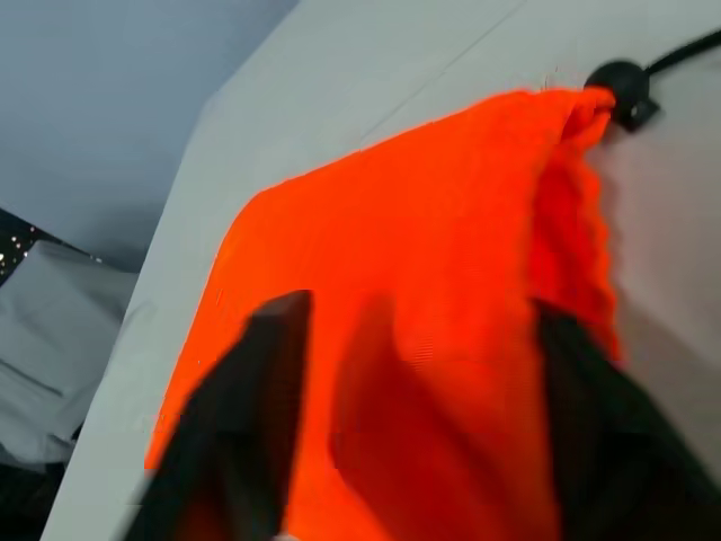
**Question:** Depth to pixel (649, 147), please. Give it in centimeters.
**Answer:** ~12.5cm

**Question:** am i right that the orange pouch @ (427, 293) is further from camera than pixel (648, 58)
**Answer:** No

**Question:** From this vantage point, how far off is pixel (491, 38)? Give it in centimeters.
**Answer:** ~21.7cm

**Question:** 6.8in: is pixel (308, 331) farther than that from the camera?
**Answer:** No

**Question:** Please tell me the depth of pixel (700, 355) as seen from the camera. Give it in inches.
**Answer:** ~3.7in

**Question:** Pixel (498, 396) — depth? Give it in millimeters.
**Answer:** ~79mm

